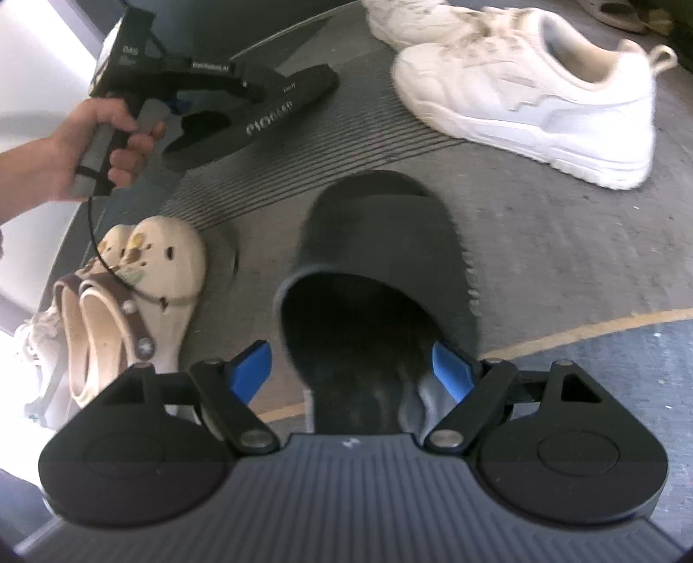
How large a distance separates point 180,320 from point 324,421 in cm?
17.5

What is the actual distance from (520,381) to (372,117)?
0.350 meters

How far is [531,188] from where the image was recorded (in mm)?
217

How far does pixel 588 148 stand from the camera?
0.167m

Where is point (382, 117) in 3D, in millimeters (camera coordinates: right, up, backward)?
(41, 190, -341)

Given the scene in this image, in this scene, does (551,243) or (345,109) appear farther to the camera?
(345,109)

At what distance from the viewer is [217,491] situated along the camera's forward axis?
1.69 inches

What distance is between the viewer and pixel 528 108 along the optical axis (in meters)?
0.185

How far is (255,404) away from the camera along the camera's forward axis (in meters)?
0.231

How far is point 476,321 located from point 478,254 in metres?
0.052

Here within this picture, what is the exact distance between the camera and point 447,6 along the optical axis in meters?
0.309

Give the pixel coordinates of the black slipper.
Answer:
(260, 125)

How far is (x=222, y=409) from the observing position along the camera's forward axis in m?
0.069

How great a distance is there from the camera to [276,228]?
32.1 cm

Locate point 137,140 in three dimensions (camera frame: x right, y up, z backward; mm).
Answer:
(-189, 125, -227)

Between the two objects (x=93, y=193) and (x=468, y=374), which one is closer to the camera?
(x=468, y=374)

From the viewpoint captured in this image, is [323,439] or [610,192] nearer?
[323,439]

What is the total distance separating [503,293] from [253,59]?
90.3cm
